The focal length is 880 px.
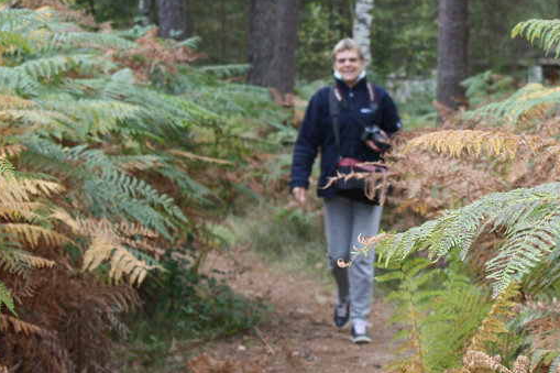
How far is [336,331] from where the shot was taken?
6878 millimetres

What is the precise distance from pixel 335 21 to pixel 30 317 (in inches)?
827

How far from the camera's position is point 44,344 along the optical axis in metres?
4.09

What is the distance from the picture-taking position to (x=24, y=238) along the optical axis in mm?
3801

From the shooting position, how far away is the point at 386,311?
746 cm

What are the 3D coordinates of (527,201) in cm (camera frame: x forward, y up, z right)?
(233, -4, 67)

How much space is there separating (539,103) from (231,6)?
22.6 metres

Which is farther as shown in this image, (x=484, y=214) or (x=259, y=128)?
(x=259, y=128)

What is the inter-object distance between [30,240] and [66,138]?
4.94ft

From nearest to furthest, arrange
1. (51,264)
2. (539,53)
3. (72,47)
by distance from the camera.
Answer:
(51,264), (72,47), (539,53)

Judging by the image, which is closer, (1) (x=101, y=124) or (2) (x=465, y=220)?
(2) (x=465, y=220)

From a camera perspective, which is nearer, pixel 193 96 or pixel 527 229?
pixel 527 229

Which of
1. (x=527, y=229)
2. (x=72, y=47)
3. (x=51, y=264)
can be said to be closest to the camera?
(x=527, y=229)

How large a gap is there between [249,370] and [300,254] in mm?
3721

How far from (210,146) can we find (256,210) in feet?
14.0

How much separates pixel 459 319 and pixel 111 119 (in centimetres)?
223

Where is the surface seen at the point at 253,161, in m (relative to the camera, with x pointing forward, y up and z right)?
(8.74, 0.25, -0.26)

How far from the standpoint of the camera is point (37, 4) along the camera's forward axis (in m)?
7.54

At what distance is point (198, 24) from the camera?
26782 mm

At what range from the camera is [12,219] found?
3.88 m

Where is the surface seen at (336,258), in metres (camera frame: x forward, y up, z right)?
(6.68, -0.54, 0.43)

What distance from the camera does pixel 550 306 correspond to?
3069mm

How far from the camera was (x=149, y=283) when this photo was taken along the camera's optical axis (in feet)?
21.1
